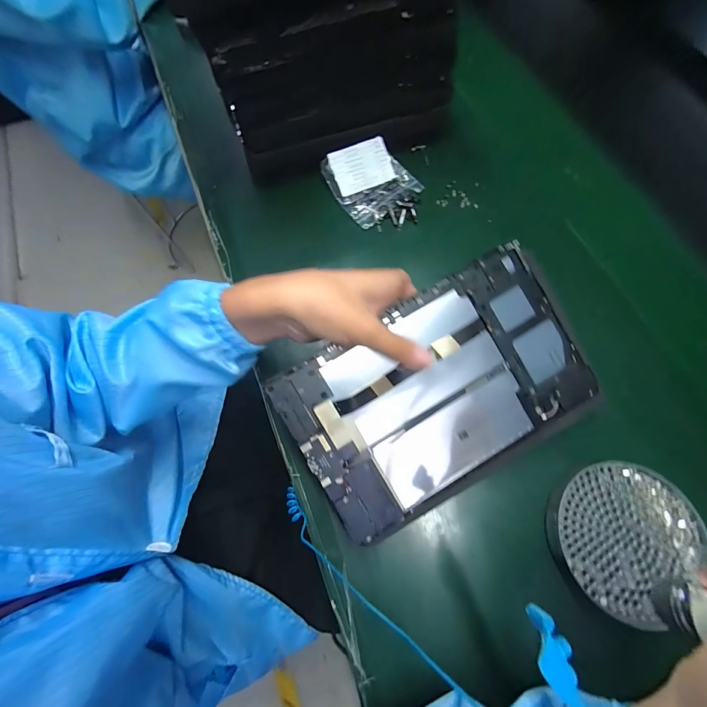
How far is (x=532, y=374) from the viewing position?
285 mm

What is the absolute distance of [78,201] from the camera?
131.9cm

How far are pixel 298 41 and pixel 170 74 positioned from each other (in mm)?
557

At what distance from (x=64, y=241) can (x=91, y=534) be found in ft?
5.336

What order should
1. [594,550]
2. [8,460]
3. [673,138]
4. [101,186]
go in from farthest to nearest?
[101,186]
[673,138]
[594,550]
[8,460]

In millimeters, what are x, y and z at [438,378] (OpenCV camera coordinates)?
(69, 20, 276)

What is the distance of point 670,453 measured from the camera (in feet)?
1.080

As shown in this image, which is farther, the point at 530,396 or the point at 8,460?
the point at 530,396

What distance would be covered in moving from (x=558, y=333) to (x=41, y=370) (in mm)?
413

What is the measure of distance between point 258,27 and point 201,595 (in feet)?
1.684

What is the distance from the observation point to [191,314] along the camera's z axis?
0.817 ft

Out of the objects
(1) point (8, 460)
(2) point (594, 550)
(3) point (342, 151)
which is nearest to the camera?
(1) point (8, 460)

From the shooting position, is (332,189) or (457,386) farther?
(332,189)

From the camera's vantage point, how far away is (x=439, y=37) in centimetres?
34.1

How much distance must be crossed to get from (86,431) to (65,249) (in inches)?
61.33

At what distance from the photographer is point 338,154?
40.1cm

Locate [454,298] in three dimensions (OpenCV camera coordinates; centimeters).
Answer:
(8.5, -4.6, 28.2)

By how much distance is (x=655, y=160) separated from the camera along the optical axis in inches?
26.12

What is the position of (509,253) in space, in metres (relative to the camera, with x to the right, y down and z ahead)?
(0.132, -0.084, 0.284)

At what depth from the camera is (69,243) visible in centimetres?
140.1

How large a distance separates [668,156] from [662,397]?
0.604 m

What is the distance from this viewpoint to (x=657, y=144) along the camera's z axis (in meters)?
0.656

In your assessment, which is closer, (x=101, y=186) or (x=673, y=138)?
(x=673, y=138)
